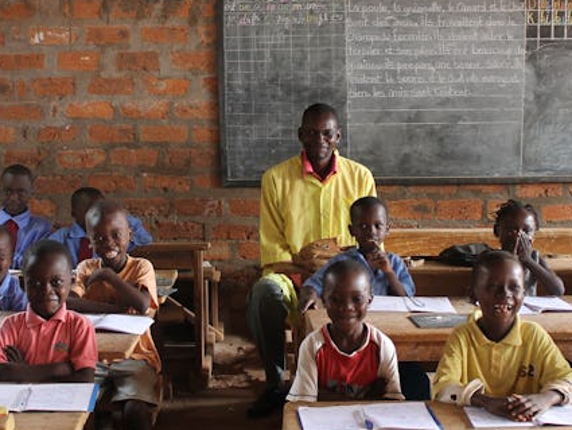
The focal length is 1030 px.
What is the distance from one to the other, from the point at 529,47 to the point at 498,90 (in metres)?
0.30

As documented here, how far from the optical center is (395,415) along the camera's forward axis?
240 cm

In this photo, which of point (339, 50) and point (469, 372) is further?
point (339, 50)

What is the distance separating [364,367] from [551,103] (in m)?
3.38

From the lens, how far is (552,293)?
4021mm

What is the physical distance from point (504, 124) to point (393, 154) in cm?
66

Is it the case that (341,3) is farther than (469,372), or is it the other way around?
(341,3)

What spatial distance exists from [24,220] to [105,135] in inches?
36.3

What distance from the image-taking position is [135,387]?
361 cm

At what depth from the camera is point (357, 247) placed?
417 cm

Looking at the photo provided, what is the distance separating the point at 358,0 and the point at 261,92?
2.45ft

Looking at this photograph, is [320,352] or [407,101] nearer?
[320,352]

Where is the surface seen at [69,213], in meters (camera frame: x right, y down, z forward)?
(-1.26, -0.01, 5.97)

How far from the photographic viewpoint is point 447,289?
430cm

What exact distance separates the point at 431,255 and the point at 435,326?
207 centimetres

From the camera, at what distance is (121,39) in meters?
5.87

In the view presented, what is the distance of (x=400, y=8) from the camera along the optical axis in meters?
5.84

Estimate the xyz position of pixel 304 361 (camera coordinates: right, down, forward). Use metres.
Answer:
(0.05, 0.42, 2.95)

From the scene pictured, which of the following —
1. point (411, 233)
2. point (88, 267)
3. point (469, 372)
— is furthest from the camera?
point (411, 233)

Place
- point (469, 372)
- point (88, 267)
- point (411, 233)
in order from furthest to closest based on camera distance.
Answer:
point (411, 233)
point (88, 267)
point (469, 372)

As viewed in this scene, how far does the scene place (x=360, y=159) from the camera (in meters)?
5.94

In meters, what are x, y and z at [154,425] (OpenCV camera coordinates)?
(-0.57, 0.90, 4.39)

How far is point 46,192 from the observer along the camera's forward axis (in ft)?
19.5
